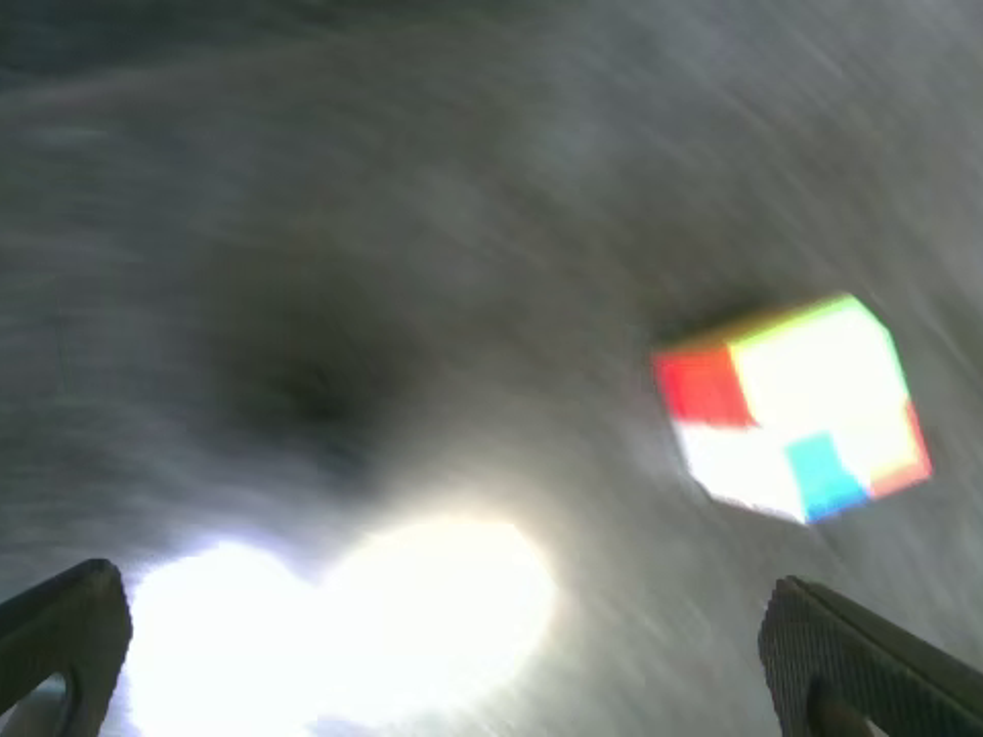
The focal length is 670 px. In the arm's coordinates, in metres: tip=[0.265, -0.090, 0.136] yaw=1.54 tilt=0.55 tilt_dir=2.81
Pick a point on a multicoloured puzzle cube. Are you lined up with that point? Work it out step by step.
Multicoloured puzzle cube: at (787, 398)
Going straight down, the gripper lands at: (379, 473)
Offset right in the picture ≈ 0.115 m
Offset up in the picture ≈ 0.030 m
Picture right, in the arm's axes = (cos(yaw), sin(yaw)) = (cos(1.54), sin(1.54)) = (0.031, 1.000)
Picture up, in the arm's axes = (-sin(yaw), cos(yaw)) = (-1.000, 0.031)
Move = offset right * picture right + offset up * picture up = 0.115 * (0.031, 1.000) + 0.030 * (-1.000, 0.031) = (-0.026, 0.116) m
New position = tip + move = (0.265, -0.090) + (-0.026, 0.116) = (0.239, 0.026) m
Length of the move = sqrt((-0.026)^2 + 0.116^2) = 0.119 m
Lined up (within 0.02 m)? 0.119 >= 0.02, so no
